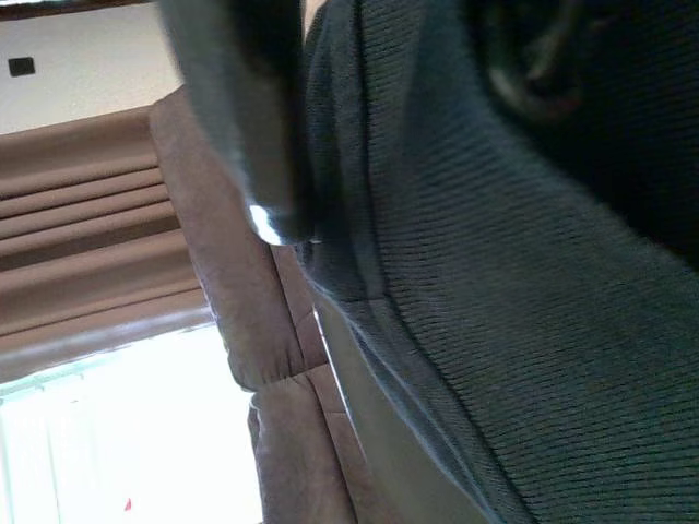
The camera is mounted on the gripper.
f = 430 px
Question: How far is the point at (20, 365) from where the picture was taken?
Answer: Looks like 997 millimeters.

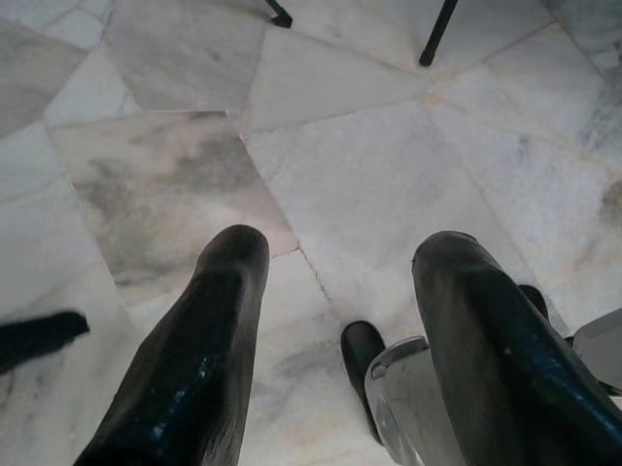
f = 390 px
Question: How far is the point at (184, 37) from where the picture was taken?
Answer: Looks like 702 millimeters.

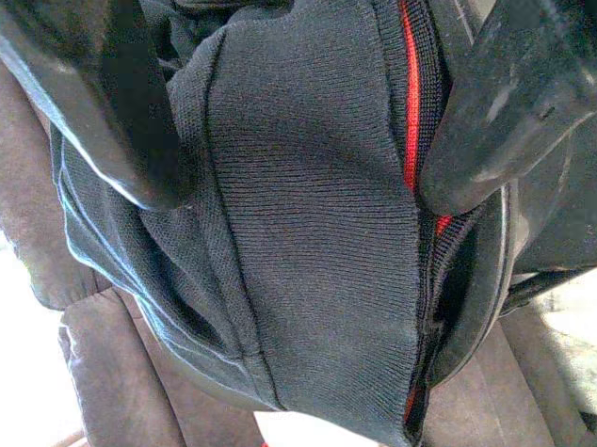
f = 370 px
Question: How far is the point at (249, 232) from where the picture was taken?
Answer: Looks like 109 millimeters.

